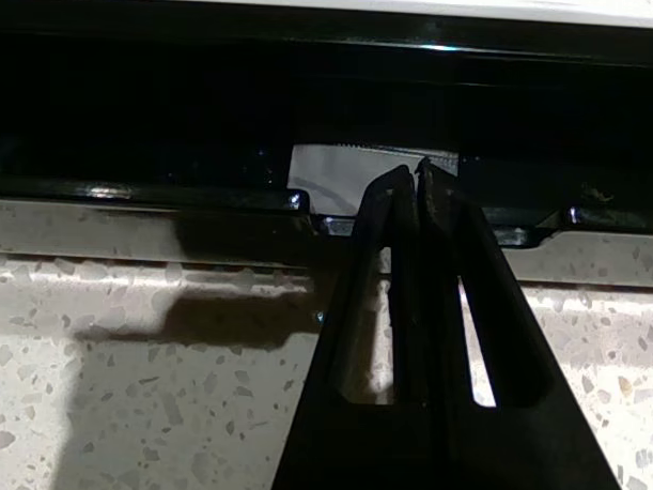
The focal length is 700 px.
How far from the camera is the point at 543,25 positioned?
11.2 cm

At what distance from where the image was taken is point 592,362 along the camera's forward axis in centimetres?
16.4

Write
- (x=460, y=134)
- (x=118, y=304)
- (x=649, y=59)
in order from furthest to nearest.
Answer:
(x=118, y=304), (x=460, y=134), (x=649, y=59)

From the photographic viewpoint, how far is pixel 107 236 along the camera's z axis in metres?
0.14

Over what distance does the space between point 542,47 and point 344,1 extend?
0.03m

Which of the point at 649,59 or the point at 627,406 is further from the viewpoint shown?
the point at 627,406

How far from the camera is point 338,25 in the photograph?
112 millimetres

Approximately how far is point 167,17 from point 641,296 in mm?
128

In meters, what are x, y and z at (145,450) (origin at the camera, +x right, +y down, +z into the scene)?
(-0.040, 0.046, 0.160)

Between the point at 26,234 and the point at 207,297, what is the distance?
4.5 centimetres

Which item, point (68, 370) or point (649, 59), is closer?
point (649, 59)

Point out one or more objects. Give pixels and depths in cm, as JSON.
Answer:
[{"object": "box", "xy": [358, 30], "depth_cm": 11.2}]

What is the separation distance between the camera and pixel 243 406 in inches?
6.38

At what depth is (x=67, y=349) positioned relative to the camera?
166mm

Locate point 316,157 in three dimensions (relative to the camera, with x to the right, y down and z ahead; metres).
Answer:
(-0.002, -0.020, 0.160)

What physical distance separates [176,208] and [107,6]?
0.113 feet

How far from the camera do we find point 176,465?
159 mm

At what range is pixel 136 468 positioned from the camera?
0.16 metres
